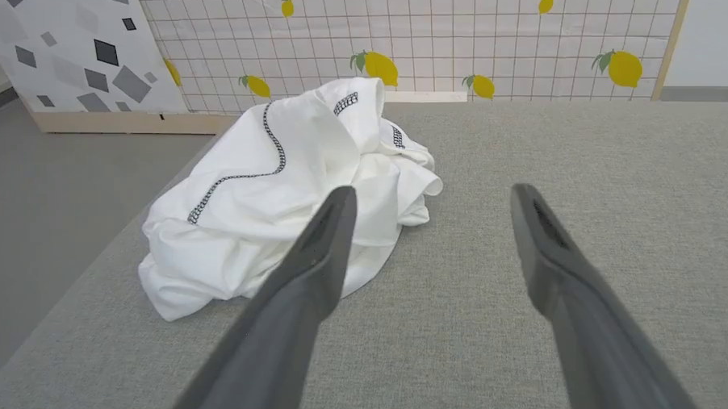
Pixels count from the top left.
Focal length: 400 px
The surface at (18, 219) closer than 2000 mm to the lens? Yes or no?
Yes.
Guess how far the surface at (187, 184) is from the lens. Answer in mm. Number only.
286
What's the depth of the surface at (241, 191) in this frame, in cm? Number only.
26.3
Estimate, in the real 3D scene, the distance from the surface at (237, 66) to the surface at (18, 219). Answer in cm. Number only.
64.3
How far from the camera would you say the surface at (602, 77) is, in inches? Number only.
32.7
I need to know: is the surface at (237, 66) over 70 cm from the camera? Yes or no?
Yes.
